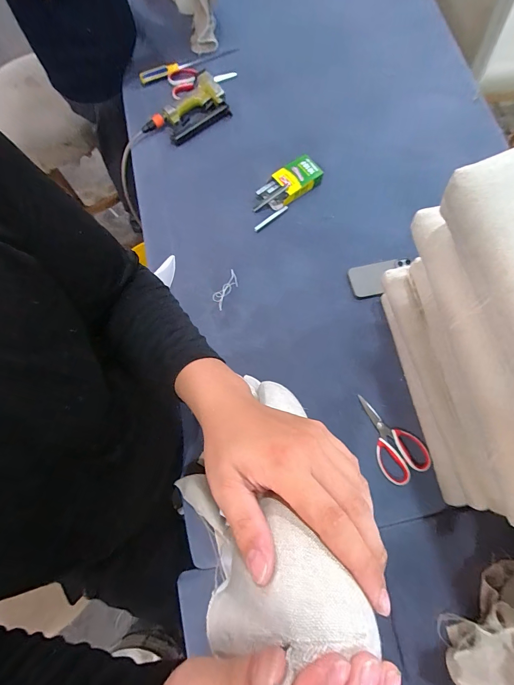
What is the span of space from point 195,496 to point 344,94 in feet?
4.411

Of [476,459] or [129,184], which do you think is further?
[129,184]

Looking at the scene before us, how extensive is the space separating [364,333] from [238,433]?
1.871 feet

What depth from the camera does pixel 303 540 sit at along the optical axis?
0.200 meters

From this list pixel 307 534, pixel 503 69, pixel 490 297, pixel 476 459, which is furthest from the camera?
pixel 503 69

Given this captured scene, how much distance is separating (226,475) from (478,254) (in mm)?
358

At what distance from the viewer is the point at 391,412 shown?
70.8 cm

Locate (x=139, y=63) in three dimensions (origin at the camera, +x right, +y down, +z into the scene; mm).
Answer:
(-355, -843, 998)

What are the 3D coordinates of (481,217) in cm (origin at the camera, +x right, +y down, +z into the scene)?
(23.8, -13.3, 35.0)

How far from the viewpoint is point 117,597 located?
0.622m

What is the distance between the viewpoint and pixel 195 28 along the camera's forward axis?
3.283 feet

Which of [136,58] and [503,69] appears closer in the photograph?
[136,58]

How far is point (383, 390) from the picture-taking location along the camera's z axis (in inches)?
28.43

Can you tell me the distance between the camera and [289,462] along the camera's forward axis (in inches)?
8.86

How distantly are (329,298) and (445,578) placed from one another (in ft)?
1.996

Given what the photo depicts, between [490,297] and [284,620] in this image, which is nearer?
[284,620]

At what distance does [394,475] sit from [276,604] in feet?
1.921

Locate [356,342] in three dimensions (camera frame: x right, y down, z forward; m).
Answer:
(0.228, 0.001, 0.758)

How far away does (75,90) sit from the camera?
3.020 ft

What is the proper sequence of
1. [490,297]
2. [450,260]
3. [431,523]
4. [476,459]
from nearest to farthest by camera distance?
1. [490,297]
2. [450,260]
3. [476,459]
4. [431,523]

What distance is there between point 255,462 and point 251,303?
601mm

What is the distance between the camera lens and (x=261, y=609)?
0.181 metres

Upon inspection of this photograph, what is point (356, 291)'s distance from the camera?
2.548 feet
